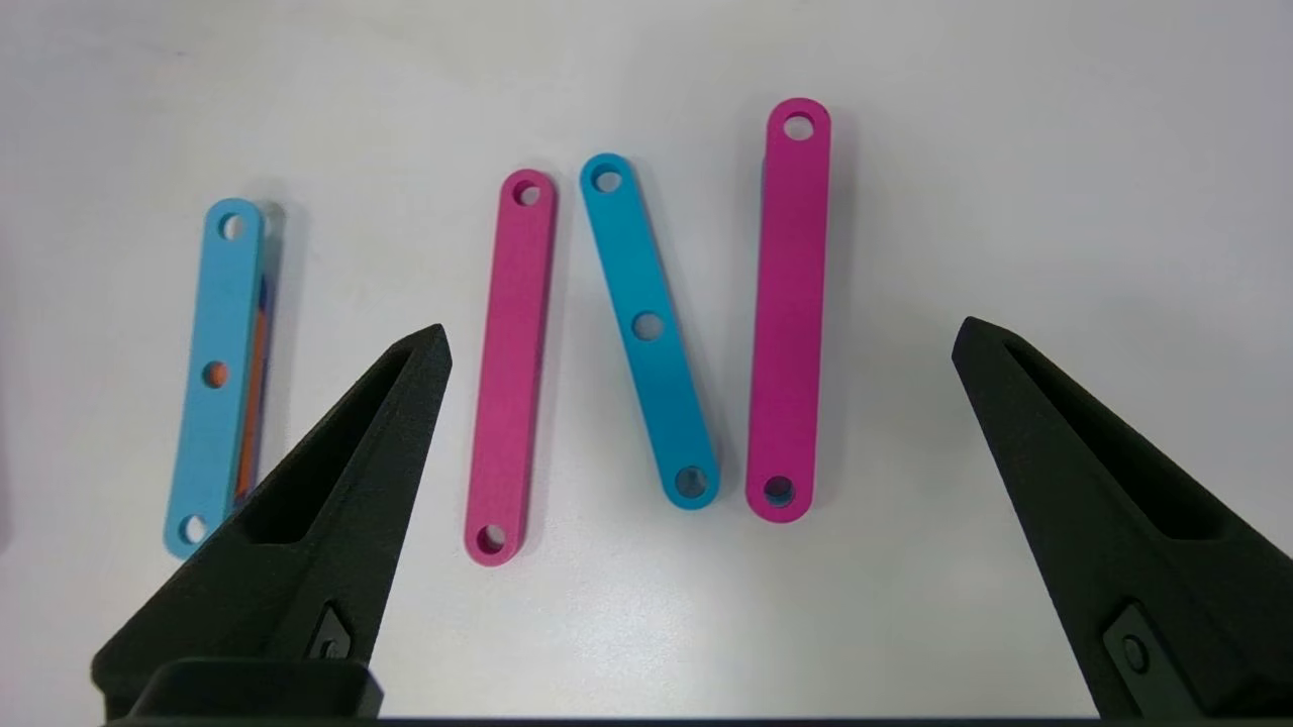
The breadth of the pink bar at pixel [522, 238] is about 2 centimeters.
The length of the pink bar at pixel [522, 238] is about 13 centimeters.
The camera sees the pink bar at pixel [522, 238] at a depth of 21 centimeters.
